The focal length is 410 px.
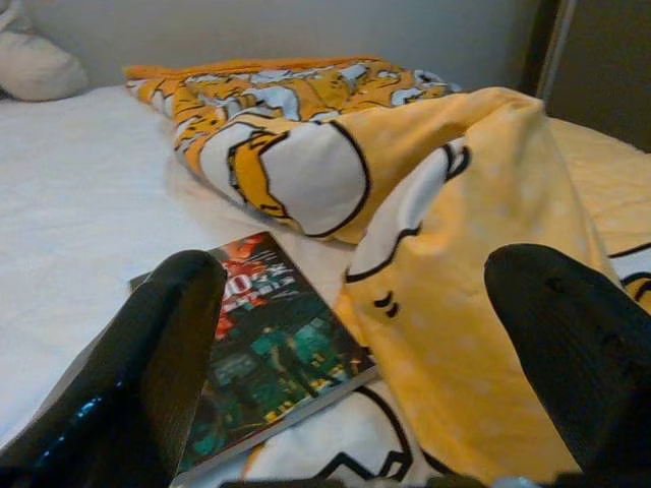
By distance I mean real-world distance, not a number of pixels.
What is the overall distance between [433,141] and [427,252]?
0.103 meters

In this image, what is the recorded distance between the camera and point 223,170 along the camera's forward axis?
0.469 metres

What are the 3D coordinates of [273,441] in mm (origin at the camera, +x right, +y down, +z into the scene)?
(-31, 123, 255)

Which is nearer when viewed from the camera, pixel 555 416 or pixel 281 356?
pixel 555 416

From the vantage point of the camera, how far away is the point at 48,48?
1.007 m

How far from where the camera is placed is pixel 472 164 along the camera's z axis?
0.262m

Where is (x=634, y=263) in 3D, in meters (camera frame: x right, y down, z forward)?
(0.275, 0.020, 0.367)

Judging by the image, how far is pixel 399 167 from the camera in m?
0.327

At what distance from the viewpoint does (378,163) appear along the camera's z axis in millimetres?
335

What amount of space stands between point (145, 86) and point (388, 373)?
0.934 meters

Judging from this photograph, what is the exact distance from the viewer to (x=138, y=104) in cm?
96.1

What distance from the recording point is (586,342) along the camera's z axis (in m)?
0.070

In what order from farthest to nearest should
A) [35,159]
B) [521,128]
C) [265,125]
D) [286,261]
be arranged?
[35,159]
[265,125]
[286,261]
[521,128]

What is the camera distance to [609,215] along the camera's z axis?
0.443 metres

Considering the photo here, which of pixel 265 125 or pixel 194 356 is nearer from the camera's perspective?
pixel 194 356

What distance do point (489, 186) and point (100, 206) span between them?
47.5 cm

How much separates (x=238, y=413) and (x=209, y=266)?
200 millimetres

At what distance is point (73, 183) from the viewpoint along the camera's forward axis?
23.54 inches

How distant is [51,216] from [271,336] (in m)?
0.376

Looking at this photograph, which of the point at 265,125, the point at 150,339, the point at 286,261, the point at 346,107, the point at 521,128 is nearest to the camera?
the point at 150,339

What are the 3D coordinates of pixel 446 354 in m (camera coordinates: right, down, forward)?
(0.074, 0.068, 0.251)

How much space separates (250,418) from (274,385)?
25 millimetres

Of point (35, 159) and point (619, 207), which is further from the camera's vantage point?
point (35, 159)
